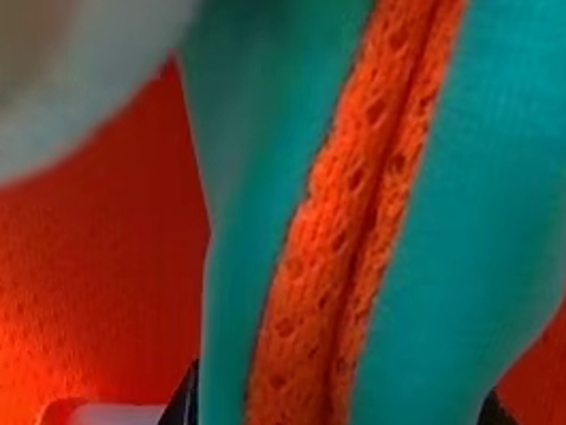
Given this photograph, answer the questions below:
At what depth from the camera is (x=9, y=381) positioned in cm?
13.3

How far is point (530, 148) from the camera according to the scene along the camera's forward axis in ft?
0.19

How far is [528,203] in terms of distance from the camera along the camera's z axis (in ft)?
0.20

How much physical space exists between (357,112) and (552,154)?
13 mm

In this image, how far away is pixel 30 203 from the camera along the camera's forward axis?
0.415ft

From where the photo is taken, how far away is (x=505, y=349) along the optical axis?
0.220ft

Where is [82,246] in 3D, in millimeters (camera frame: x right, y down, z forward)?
(-30, 5, 125)

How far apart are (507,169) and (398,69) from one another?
0.01 metres

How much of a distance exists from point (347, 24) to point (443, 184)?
0.01 metres

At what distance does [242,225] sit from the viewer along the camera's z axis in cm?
6.6

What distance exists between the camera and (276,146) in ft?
0.21

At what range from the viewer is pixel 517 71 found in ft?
0.18

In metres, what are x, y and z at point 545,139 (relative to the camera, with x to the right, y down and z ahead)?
(0.018, -0.005, 0.058)

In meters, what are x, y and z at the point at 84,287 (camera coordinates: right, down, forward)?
(-0.030, 0.011, 0.126)

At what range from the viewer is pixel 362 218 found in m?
0.06
